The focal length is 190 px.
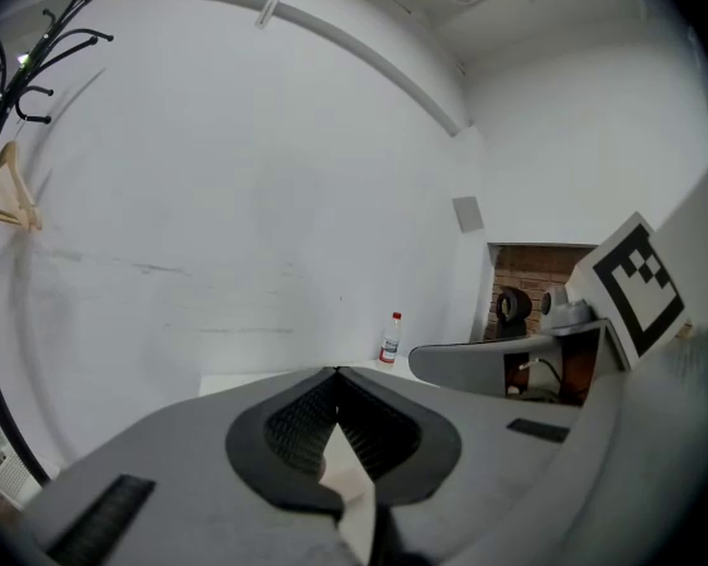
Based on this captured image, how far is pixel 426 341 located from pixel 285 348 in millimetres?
791

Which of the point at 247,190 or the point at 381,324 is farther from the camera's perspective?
the point at 381,324

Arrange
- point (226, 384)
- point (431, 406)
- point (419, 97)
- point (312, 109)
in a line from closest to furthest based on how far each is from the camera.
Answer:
point (431, 406), point (226, 384), point (312, 109), point (419, 97)

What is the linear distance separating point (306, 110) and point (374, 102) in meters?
0.378

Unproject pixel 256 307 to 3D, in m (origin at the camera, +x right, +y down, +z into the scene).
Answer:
(-0.286, 0.076, 0.518)

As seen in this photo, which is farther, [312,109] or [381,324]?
[381,324]

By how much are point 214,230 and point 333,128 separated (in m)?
0.549

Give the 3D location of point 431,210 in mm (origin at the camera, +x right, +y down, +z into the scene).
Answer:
(418, -380, 941)

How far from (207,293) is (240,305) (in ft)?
0.320

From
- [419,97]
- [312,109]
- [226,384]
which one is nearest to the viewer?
[226,384]

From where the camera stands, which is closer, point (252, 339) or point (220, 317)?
point (220, 317)

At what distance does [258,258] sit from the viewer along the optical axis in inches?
19.87

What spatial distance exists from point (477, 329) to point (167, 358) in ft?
4.849

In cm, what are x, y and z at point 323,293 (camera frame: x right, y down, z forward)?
(-10.5, 3.7, 64.0)

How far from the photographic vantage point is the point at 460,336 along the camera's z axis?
109.5cm

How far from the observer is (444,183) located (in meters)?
1.003

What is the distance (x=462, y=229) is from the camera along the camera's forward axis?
114.0 cm

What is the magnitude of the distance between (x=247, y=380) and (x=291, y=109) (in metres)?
0.886

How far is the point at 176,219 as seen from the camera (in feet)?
1.181

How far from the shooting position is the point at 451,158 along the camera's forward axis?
1.050 meters

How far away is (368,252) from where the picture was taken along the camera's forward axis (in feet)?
2.384

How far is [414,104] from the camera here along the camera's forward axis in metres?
0.811

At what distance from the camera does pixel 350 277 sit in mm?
695
